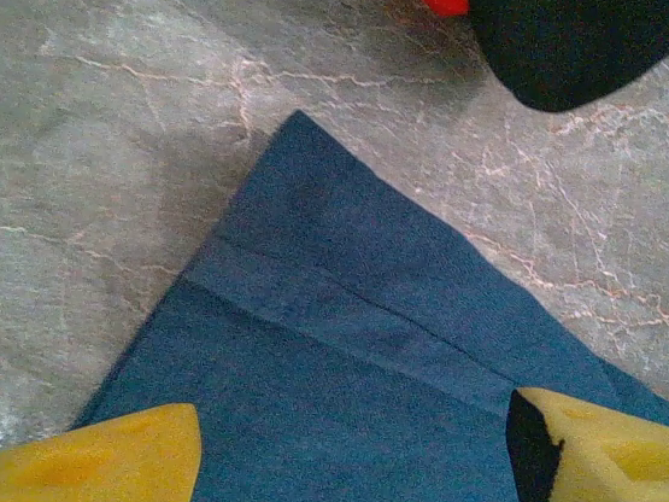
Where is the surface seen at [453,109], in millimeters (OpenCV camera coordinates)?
(34, -40, 133)

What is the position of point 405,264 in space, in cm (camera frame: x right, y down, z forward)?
(2.0, 0.4, 13.1)

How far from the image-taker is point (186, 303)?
0.12 meters

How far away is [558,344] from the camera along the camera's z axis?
153 millimetres

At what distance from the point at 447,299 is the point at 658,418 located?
10.1 centimetres

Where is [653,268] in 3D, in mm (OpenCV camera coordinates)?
(110, 6, 160)

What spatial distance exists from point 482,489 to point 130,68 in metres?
0.16

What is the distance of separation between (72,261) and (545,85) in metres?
0.12

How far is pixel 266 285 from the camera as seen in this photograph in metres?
0.12

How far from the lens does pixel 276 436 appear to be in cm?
13.4

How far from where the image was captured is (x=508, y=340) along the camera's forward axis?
14.6 cm

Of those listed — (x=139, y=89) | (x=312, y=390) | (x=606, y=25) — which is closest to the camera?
(x=606, y=25)

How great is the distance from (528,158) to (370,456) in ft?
0.33

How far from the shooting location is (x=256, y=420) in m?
0.13

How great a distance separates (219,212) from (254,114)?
0.03 metres

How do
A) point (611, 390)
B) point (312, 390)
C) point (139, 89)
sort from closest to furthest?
point (139, 89), point (312, 390), point (611, 390)

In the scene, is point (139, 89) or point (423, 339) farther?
point (423, 339)

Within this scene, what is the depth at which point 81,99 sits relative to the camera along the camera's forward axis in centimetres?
11.1

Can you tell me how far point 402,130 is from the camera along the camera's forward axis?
0.13 meters

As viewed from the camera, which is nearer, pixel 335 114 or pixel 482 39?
pixel 482 39

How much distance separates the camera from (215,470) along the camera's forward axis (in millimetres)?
131

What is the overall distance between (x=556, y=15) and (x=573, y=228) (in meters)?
0.08

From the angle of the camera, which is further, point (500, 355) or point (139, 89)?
point (500, 355)
